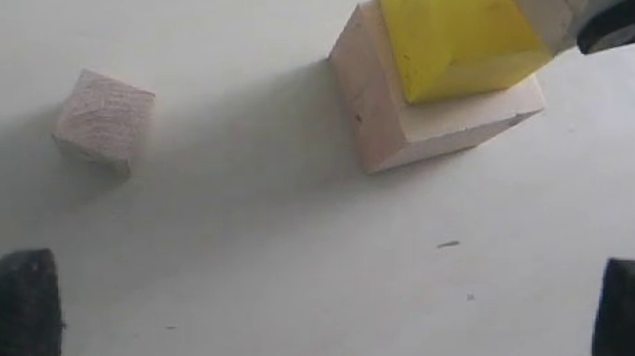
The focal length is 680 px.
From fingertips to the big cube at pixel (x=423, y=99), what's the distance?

8.6 in in a straight line.

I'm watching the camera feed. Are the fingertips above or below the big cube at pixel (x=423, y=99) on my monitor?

In the picture, the fingertips are below the big cube at pixel (x=423, y=99).

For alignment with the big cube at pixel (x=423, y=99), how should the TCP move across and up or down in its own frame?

Go 1.7 in right and 1.3 in down.

